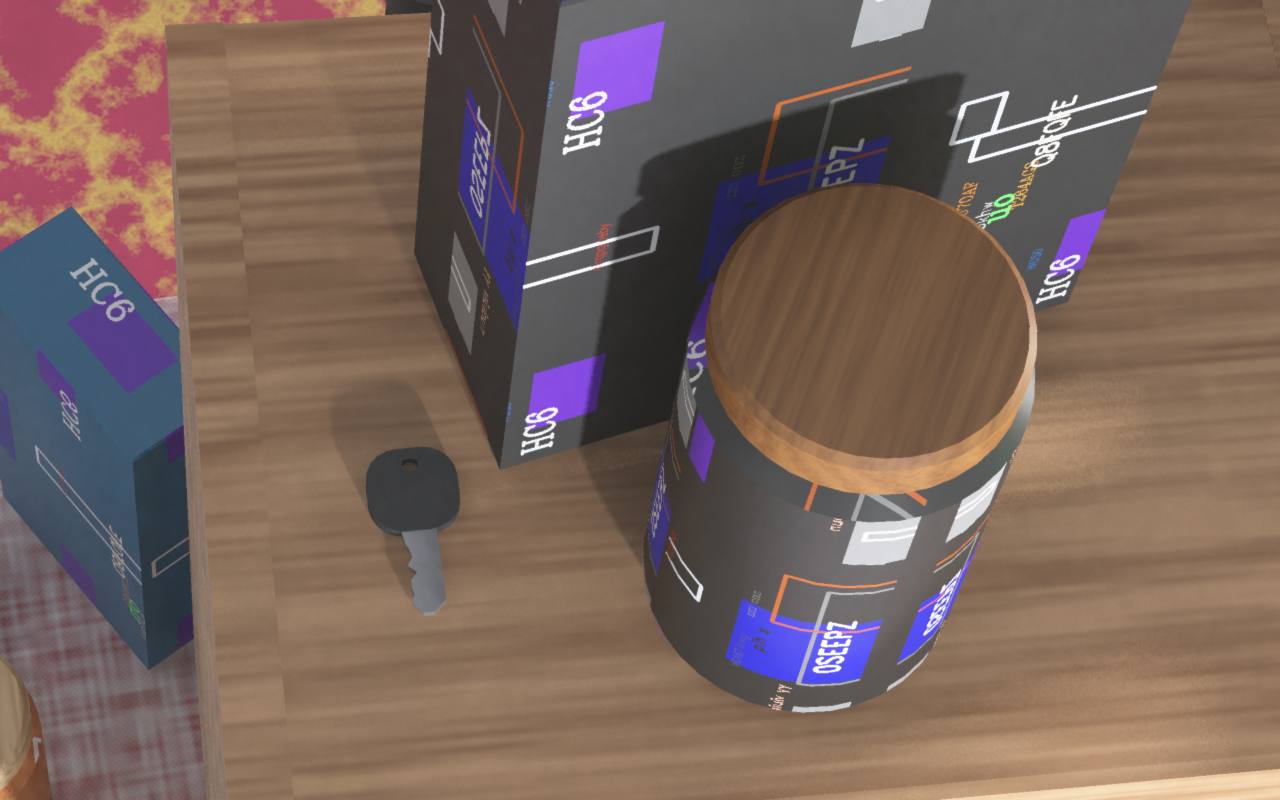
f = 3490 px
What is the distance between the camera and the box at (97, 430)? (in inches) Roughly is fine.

It's roughly 44 inches from the lens.

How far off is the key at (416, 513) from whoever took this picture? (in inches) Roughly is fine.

33 inches.

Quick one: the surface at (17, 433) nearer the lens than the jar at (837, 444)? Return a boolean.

false

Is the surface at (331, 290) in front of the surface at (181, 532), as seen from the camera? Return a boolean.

true

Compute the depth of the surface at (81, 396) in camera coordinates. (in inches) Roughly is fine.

The camera is 44 inches from the surface at (81, 396).

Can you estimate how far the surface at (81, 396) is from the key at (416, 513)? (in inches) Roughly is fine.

roughly 12 inches

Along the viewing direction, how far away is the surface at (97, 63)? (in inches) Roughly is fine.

Roughly 90 inches from the viewpoint.

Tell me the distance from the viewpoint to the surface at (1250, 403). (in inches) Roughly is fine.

That's 35 inches.

